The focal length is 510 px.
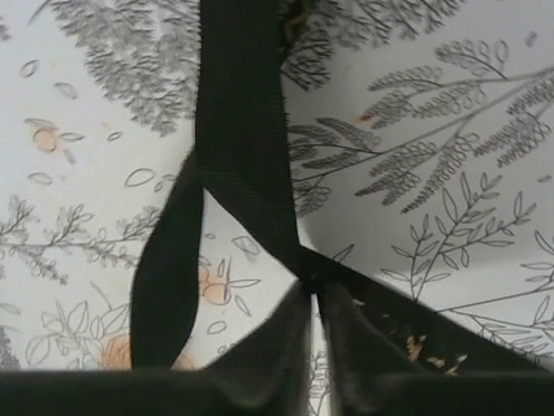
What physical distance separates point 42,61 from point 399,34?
0.10m

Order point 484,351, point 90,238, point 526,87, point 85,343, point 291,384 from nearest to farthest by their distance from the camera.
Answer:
point 291,384 → point 526,87 → point 484,351 → point 90,238 → point 85,343

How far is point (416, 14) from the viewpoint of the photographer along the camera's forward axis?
0.12 m

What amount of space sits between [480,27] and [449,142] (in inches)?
1.11

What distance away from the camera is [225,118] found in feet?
0.46

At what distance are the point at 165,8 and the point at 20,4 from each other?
0.143ft

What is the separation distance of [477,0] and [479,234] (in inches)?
2.37

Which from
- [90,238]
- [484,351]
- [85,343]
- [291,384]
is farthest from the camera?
[85,343]

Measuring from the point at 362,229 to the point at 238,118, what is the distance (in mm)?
46

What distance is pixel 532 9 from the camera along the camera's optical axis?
112 millimetres

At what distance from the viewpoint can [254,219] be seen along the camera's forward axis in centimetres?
15.2

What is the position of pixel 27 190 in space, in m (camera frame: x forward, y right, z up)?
(0.176, -0.081, 0.006)

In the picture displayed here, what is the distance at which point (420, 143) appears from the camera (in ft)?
0.43

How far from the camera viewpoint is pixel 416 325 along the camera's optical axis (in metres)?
0.15

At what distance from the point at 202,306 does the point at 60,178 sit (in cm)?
6.1

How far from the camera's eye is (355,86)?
0.13 meters

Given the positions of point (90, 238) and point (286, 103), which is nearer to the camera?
point (286, 103)

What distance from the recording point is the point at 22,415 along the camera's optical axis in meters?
0.03

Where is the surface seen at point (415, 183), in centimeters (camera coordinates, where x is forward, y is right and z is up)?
(13.6, 3.8, 0.7)

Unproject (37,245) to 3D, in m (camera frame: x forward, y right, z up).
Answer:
(0.185, -0.083, -0.013)

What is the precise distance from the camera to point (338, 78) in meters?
0.13

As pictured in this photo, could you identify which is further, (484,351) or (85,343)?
(85,343)

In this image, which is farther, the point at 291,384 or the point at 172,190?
the point at 172,190
